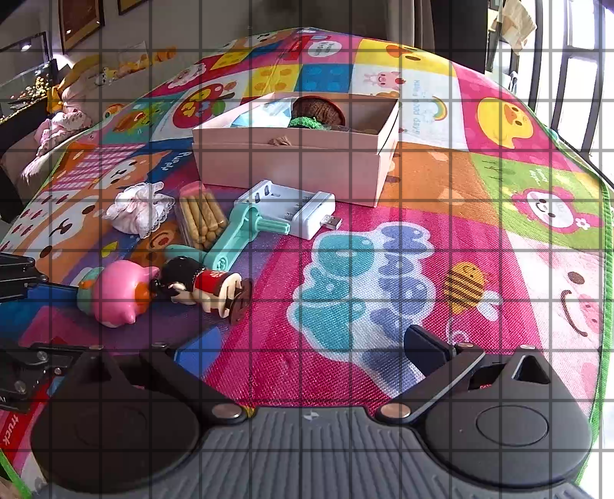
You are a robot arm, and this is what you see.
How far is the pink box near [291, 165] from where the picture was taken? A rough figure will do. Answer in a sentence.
Measured from the camera, the pink box near [291, 165] is 25 cm away.

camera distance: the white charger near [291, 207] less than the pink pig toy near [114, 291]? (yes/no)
no

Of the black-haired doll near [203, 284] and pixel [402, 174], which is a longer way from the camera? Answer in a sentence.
Between the black-haired doll near [203, 284] and pixel [402, 174], the one lying at greater depth is pixel [402, 174].

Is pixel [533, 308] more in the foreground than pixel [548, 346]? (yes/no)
no

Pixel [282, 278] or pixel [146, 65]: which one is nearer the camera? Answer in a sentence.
In the depth comparison of pixel [282, 278] and pixel [146, 65], the closer one is pixel [282, 278].

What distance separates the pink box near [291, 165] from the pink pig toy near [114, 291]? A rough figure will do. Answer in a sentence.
Between the pink box near [291, 165] and the pink pig toy near [114, 291], the distance is 18 cm.

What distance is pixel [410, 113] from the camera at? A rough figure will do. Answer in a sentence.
In this image, the depth of pixel [410, 113] is roughly 40 cm.

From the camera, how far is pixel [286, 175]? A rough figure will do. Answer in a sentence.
The depth of pixel [286, 175] is 26 cm.

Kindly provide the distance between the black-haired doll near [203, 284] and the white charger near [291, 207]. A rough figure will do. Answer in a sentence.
A straight line from the black-haired doll near [203, 284] to the white charger near [291, 207] would be 11 cm long.

